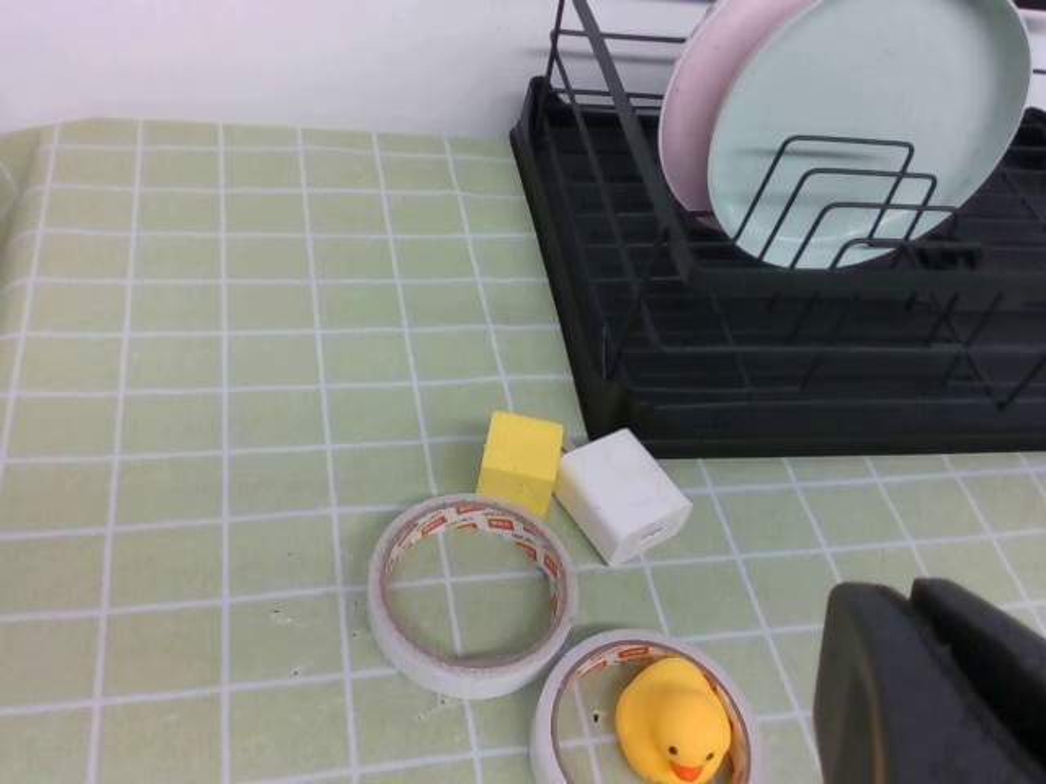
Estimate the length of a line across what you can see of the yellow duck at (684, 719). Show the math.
True size ≈ 4.7 cm
Endpoints: (615, 719), (729, 719)
Size in the image = 729 − 615 = 114 px
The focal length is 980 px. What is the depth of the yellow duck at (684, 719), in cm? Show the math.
Distance = focal length × true size / size in the image = 980 × 4.7 / 114 = 40.4 cm
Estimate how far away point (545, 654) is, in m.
0.424
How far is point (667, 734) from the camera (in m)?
0.391
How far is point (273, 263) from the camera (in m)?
0.584
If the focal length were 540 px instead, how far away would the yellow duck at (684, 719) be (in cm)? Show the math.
Distance = focal length × true size / size in the image = 540 × 4.7 / 114 = 22.3 cm
